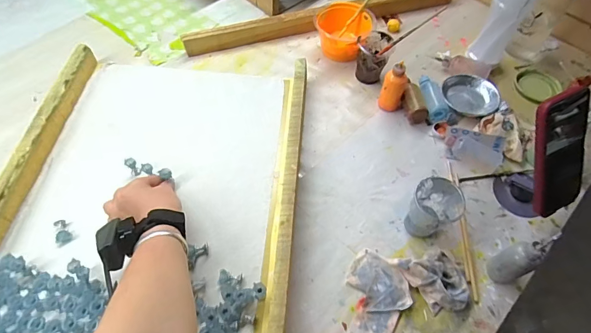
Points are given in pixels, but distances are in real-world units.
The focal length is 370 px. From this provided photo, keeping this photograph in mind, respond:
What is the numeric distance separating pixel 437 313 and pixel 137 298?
0.356 meters

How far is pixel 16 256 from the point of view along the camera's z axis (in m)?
0.472

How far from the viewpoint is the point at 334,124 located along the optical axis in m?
0.633

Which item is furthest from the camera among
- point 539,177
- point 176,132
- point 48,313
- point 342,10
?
point 342,10

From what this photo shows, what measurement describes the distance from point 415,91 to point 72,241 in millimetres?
578

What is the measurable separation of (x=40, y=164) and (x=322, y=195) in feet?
1.380

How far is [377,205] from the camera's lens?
0.549 m

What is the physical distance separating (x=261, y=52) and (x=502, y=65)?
476 millimetres

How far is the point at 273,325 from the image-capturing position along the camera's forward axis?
1.319 feet

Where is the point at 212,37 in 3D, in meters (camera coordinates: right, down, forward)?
(-0.154, -0.240, 0.699)

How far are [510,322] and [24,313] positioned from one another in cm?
143.4

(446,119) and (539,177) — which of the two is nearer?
(539,177)

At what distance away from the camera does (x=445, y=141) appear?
1.958 ft

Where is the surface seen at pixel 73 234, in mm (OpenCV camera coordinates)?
(-301, 93, 504)

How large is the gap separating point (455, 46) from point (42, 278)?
0.810 metres

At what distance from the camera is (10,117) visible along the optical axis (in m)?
0.623

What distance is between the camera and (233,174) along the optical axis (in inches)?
22.45

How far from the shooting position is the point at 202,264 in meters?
0.484

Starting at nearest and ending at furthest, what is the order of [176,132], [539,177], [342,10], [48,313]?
[48,313]
[539,177]
[176,132]
[342,10]

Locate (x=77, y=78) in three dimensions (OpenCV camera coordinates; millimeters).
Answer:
(-366, -147, 632)

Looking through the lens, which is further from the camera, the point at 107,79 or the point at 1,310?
the point at 107,79

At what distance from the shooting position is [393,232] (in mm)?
522

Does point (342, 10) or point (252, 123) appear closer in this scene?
point (252, 123)
